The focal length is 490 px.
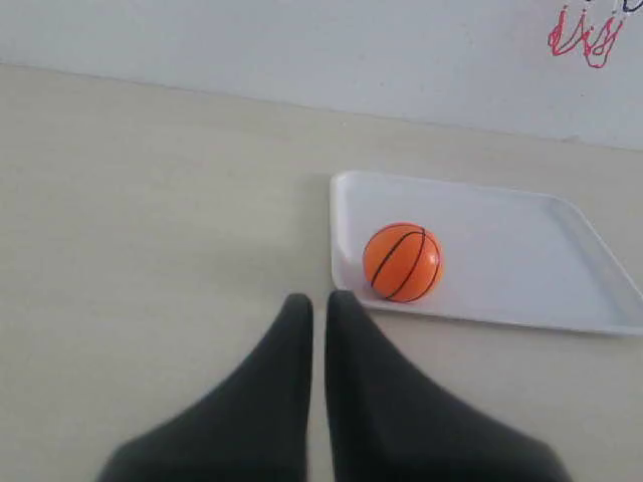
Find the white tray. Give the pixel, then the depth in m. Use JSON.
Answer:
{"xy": [502, 252], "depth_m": 0.450}

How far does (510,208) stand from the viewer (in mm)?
515

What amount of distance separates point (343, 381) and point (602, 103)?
68.7 cm

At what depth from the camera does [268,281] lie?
0.38 m

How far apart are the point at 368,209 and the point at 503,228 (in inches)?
5.25

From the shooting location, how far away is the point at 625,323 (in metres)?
0.39

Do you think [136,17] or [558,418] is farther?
[136,17]

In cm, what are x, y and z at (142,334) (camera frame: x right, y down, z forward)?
(-11.5, 7.5, 32.2)

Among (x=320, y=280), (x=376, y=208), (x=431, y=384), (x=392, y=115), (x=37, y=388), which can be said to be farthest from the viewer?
(x=392, y=115)

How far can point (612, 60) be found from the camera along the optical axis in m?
0.61

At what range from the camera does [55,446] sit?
0.26 m

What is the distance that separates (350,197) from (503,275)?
0.16 meters

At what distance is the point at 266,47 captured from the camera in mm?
603

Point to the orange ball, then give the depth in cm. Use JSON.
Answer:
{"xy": [402, 261], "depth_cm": 34.3}

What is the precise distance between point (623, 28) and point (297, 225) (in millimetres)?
460

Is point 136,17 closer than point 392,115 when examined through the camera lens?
Yes

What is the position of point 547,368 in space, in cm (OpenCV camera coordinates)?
(15.8, 10.4, 34.6)

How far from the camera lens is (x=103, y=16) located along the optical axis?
0.58m

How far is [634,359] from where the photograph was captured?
363 mm
